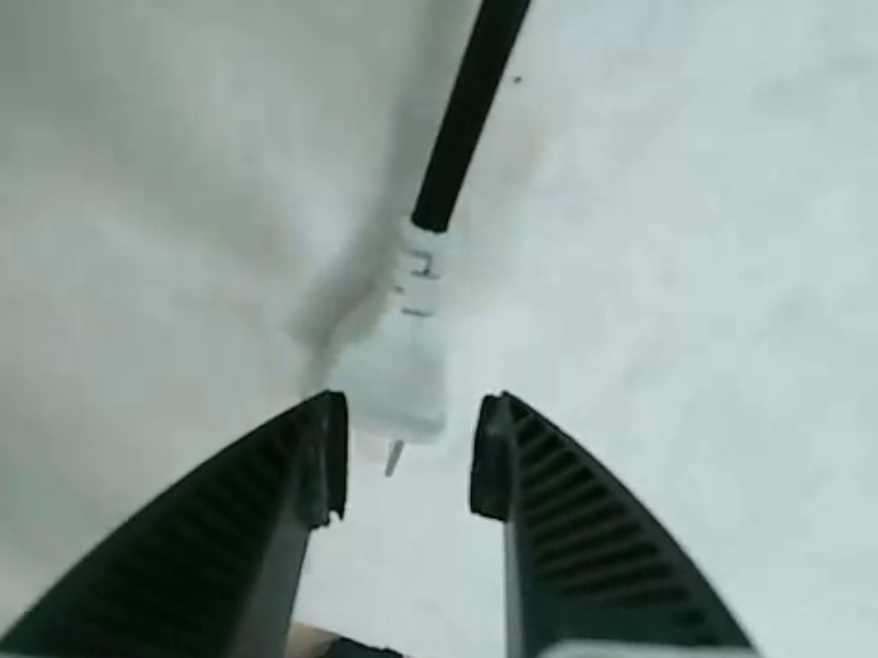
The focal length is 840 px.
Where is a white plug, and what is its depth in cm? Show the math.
Location: (387, 368)
Edge pixels: (339, 347), (443, 348)
Size in pixels = sqrt((443 - 339)^2 + (348 - 347)^2) = 104 px
Actual size: about 1.7 cm
Depth = focal length * actual size / size in pixels = 840 * 1.7 / 104 = 13.7 cm
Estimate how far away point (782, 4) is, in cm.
10.1
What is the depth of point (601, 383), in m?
0.144
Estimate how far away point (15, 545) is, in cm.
19.3
